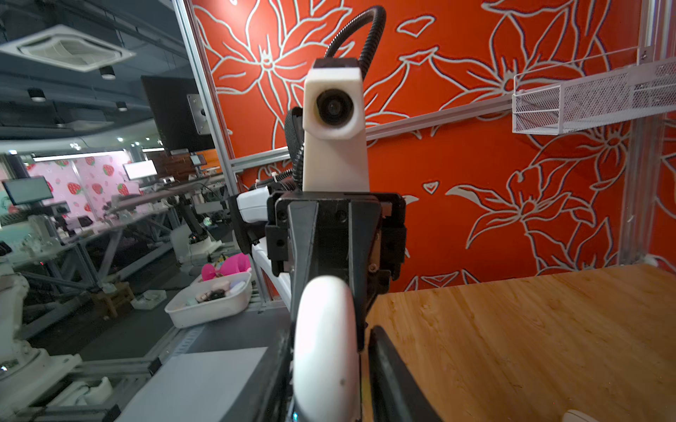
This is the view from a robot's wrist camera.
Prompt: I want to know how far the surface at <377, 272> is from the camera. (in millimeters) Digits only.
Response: 162

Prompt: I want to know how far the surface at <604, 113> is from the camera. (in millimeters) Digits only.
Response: 430

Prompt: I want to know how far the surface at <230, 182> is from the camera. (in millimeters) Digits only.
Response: 678

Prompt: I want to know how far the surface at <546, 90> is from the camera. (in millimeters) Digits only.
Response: 457

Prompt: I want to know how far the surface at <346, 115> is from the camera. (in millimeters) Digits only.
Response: 129

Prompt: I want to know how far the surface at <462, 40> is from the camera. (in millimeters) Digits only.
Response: 559

